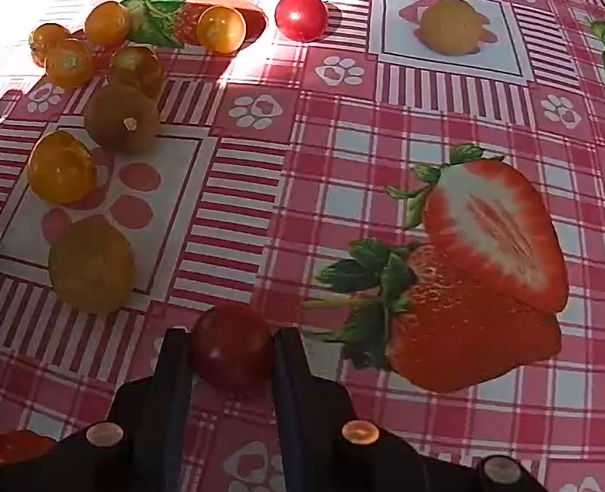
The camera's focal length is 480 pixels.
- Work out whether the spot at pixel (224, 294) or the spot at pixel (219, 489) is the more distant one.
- The spot at pixel (224, 294), it's more distant.
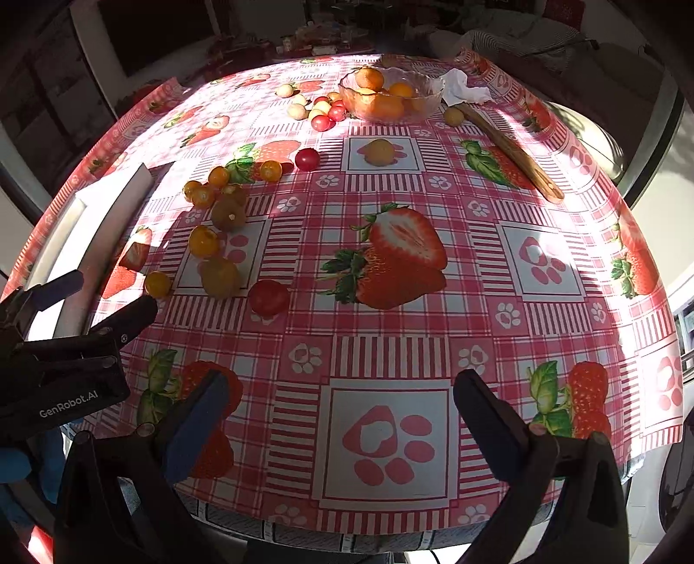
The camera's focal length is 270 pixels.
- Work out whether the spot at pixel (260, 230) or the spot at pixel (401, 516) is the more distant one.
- The spot at pixel (260, 230), it's more distant.
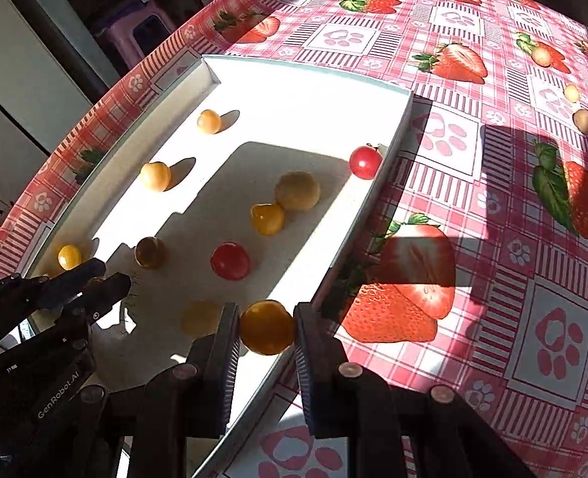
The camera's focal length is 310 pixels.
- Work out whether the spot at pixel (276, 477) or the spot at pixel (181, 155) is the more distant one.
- The spot at pixel (181, 155), it's more distant.
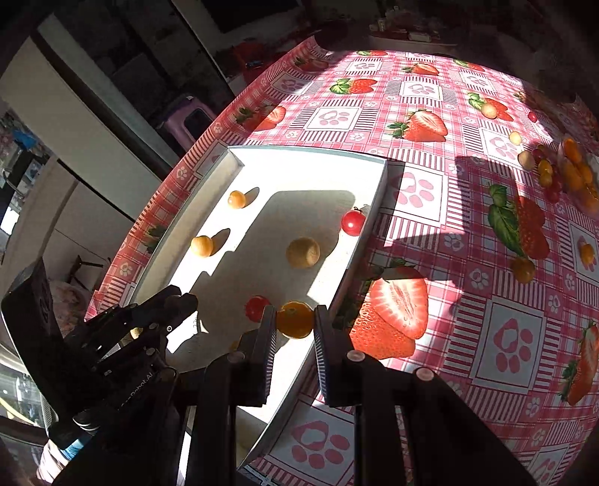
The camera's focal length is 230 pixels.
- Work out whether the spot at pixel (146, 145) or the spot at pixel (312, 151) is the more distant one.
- The spot at pixel (146, 145), it's more distant.
